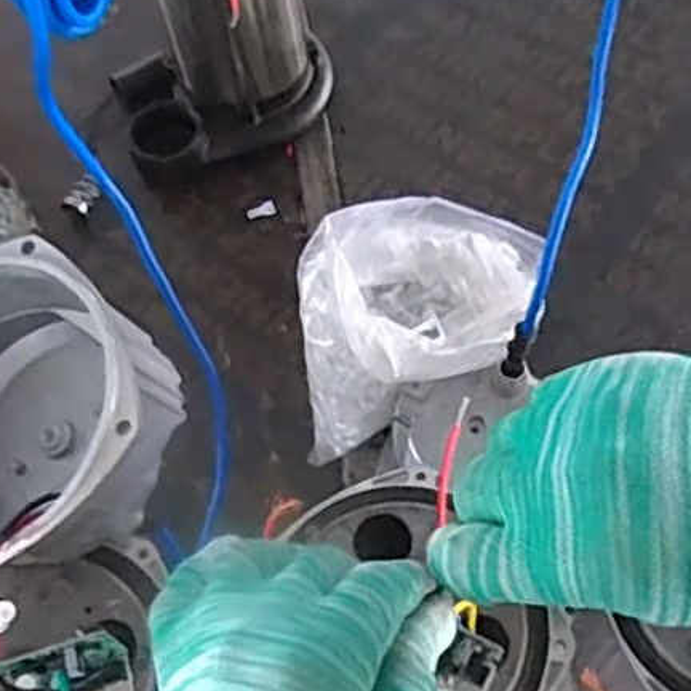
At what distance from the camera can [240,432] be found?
707 millimetres

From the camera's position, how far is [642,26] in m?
0.927

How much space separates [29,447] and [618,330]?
0.481 meters

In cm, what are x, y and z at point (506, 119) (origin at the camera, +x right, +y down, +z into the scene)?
(15.7, -22.0, 87.1)

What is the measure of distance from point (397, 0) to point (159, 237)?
1.234 feet

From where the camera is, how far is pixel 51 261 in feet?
1.282

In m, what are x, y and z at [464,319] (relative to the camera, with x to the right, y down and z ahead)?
(0.089, -0.020, 0.662)

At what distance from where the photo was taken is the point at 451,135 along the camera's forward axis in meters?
0.850

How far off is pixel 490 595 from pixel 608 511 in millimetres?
49

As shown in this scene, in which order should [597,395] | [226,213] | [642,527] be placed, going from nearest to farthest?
1. [642,527]
2. [597,395]
3. [226,213]

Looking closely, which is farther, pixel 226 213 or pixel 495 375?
pixel 226 213

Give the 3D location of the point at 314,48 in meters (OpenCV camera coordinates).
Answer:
(-0.029, -0.280, 0.863)

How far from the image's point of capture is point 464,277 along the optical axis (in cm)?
67.3

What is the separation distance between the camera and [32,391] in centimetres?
45.3

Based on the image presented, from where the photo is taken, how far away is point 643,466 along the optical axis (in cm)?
26.2

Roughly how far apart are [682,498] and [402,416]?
1.259ft

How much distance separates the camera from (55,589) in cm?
41.3

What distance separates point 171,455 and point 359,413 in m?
0.162

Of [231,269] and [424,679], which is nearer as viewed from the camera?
[424,679]

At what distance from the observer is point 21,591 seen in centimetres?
41.2

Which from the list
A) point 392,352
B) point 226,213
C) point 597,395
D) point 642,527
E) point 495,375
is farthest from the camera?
point 226,213

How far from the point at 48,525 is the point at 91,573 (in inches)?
2.95

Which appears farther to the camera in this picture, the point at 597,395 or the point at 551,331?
the point at 551,331
